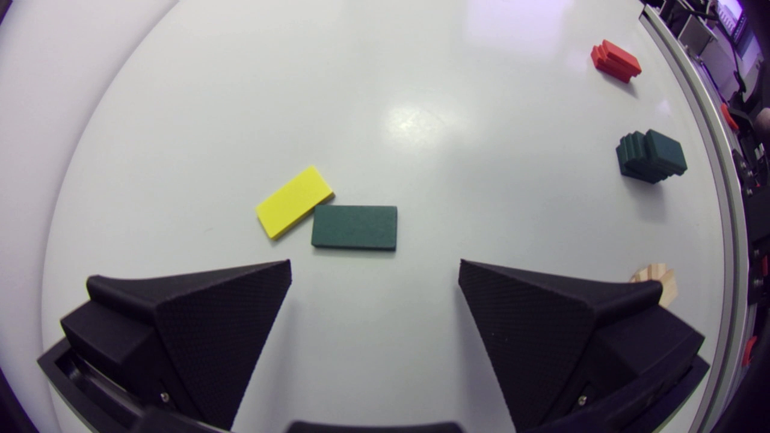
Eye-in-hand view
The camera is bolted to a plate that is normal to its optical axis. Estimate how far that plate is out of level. around 17°
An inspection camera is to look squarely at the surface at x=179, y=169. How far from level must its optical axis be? around 90°
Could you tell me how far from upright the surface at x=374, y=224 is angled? around 89°
